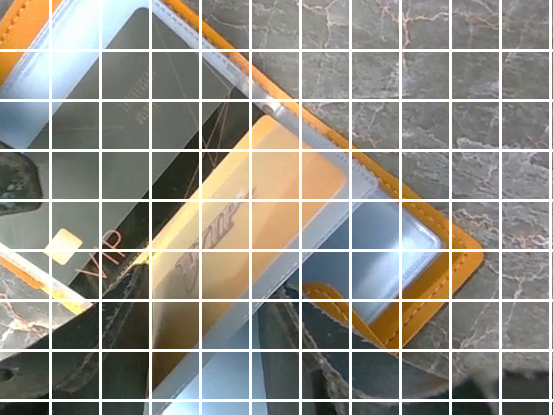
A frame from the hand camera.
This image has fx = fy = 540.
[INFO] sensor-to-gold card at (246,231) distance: 0.142 m
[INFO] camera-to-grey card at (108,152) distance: 0.160 m
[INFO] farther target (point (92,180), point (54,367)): Point (92,180)
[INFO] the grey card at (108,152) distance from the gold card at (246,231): 0.053 m
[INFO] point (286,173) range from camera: 0.143 m
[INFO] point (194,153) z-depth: 0.163 m
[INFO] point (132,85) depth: 0.156 m
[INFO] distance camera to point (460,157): 0.163 m
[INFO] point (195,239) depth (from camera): 0.154 m
